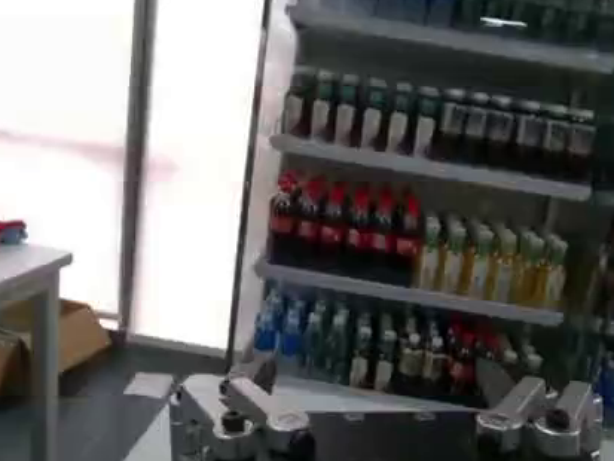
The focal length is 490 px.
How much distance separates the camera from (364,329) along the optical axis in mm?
1412

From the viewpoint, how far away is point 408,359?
4.527ft

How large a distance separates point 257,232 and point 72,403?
1.006 meters

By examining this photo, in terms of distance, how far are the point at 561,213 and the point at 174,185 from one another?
58.51 inches

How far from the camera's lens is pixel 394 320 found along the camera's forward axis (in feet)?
4.992

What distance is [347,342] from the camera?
1418 millimetres

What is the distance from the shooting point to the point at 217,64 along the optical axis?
1977 millimetres

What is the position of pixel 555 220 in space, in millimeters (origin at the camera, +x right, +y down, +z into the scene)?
(835, -33, 1581)

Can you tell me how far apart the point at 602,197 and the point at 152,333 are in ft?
6.075

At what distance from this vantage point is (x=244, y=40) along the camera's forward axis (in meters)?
1.948

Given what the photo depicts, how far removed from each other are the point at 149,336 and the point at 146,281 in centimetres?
25.5

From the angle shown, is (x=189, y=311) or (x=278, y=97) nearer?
(x=278, y=97)

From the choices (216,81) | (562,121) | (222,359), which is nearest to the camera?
(562,121)

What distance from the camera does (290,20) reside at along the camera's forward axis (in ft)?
4.526

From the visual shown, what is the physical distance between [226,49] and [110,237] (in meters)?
0.926

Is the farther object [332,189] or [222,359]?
[222,359]

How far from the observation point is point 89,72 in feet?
6.771

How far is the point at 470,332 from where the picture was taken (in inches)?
55.95

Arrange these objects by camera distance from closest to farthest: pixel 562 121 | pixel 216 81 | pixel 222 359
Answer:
pixel 562 121, pixel 216 81, pixel 222 359

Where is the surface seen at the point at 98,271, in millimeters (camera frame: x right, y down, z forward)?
(-902, 181, 2216)

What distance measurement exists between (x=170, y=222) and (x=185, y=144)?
0.328 meters

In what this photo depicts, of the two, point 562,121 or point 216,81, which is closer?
point 562,121

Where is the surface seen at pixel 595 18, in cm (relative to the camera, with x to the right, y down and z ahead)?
(76.3, -56.1, 124.6)
